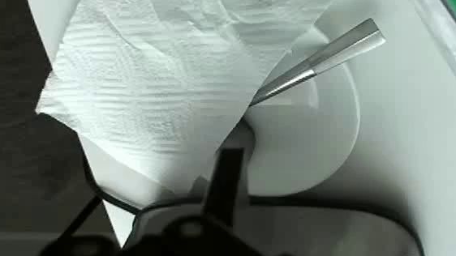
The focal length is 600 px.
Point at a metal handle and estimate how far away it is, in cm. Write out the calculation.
Position in the image: (332, 59)
Edges: (258, 90), (379, 29)
Size in the image = sqrt((379 - 258)^2 + (90 - 29)^2) = 136 px
Real size ≈ 10.4 cm
Distance = focal length * real size / size in the image = 600 * 10.4 / 136 = 45.9 cm
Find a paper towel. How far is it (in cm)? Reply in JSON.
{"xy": [193, 6], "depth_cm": 43.6}
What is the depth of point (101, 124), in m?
0.518
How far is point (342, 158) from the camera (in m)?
0.472
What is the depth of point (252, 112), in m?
0.473
